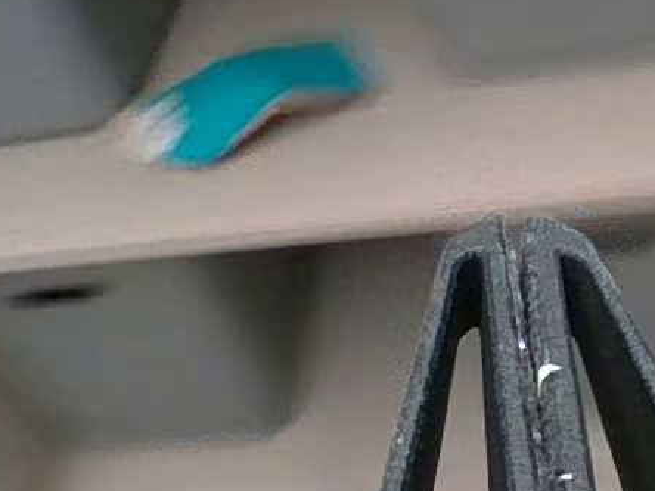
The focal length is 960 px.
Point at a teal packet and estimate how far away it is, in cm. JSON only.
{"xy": [250, 96], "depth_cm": 62.5}
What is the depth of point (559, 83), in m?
0.608
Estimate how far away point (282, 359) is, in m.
0.953
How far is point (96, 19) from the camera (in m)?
0.627
